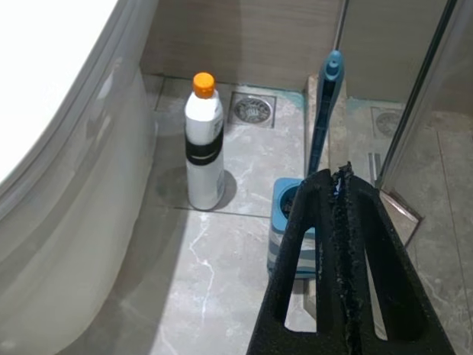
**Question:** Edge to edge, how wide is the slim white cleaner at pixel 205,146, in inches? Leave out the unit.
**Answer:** 2.5

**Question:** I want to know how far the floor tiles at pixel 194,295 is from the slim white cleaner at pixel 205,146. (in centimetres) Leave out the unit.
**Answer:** 24.5

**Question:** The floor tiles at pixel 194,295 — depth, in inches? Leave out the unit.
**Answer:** 32.0

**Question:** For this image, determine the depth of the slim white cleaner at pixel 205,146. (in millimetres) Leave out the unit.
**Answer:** 785

